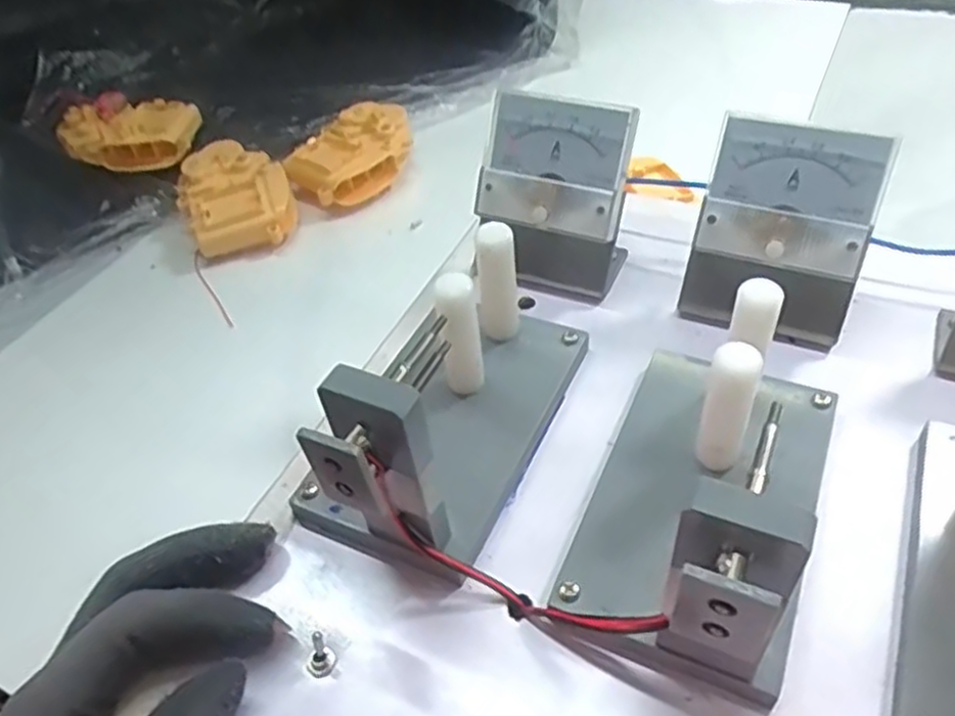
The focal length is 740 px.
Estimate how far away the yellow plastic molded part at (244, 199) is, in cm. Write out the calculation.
Edges: (177, 200), (296, 200)
Actual size ≈ 8.0 cm
Size in pixels = 296 - 177 = 119 px
Distance from the camera = focal length · actual size / size in pixels = 740 · 8.0 / 119 = 49.7 cm
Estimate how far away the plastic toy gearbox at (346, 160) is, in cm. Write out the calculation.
Edges: (305, 190), (404, 108)
Actual size ≈ 9.1 cm
Size in pixels = √((404 - 305)² + (190 - 108)²) = 129 px
Distance from the camera = focal length · actual size / size in pixels = 740 · 9.1 / 129 = 52.2 cm
